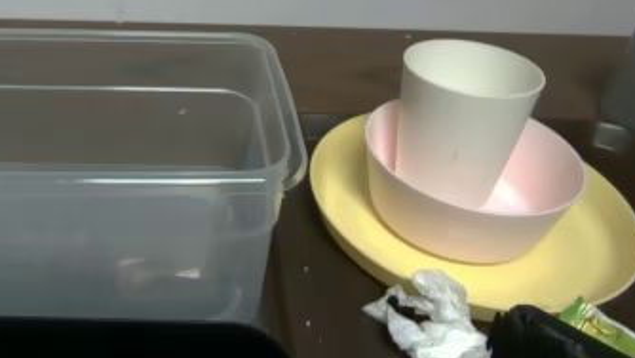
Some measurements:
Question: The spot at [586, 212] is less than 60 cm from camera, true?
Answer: yes

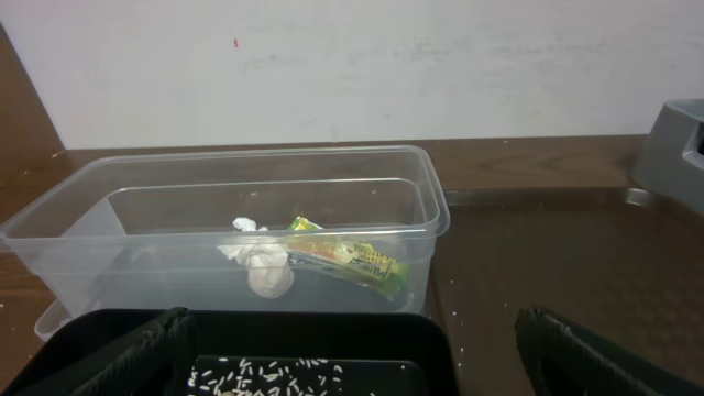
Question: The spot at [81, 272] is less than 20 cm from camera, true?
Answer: no

